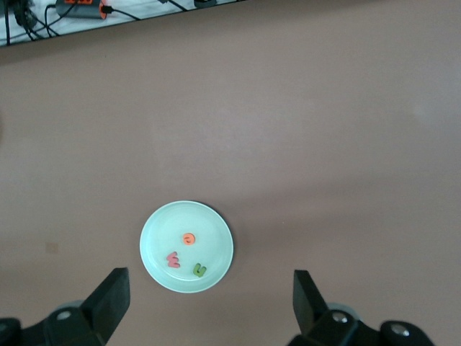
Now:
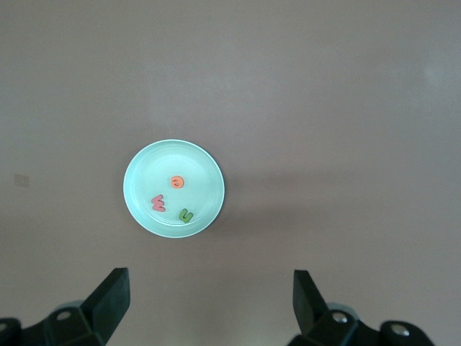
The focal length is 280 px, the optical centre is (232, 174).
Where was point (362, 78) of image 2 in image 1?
[353, 125]
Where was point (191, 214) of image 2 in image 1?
[205, 268]
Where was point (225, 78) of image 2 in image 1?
[223, 140]
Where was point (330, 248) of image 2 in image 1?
[344, 292]
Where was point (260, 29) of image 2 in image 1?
[251, 93]
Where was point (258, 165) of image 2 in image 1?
[263, 216]
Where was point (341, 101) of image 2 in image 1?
[335, 148]
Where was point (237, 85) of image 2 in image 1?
[235, 145]
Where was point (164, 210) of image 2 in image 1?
[179, 266]
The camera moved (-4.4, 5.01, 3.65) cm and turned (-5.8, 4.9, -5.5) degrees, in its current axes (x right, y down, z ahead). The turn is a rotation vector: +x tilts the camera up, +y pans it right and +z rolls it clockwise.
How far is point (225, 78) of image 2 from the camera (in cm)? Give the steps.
Match in image 1: (223, 140)
Lens distortion: small
Without the rotation = (223, 140) rotated by (5.8, -4.9, 5.5) degrees = (203, 109)
Shift in y = 109 − 78 = 31 px
Pixels from centre = 109 − 174 = -65 px
Depth = (focal length × move down − pixels from centre × move ahead) ÷ shift = (280 × 5.01 − (-65) × 3.65) ÷ 31 = (1402.8 − (-237.25)) ÷ 31 = 1640.05 ÷ 31 = 52.9 cm
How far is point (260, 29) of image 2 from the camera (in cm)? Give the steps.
Match in image 1: (251, 93)
Lens distortion: small
Without the rotation = (251, 93) rotated by (5.8, -4.9, 5.5) degrees = (237, 63)
Shift in y = 63 − 29 = 34 px
Pixels from centre = 63 − 174 = -111 px
Depth = (focal length × move down − pixels from centre × move ahead) ÷ shift = (280 × 5.01 − (-111) × 3.65) ÷ 34 = (1402.8 − (-405.15)) ÷ 34 = 1807.95 ÷ 34 = 53.2 cm
